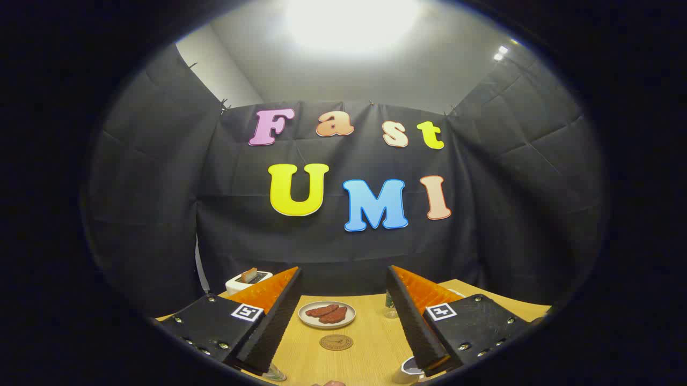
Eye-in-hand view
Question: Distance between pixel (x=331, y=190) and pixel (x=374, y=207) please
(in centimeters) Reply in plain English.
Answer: Best guess: 22.7 cm.

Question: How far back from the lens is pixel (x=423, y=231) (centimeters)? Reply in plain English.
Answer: The camera is 86.0 cm from pixel (x=423, y=231).

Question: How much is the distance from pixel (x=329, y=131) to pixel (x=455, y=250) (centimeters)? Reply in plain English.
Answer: ~106.8 cm

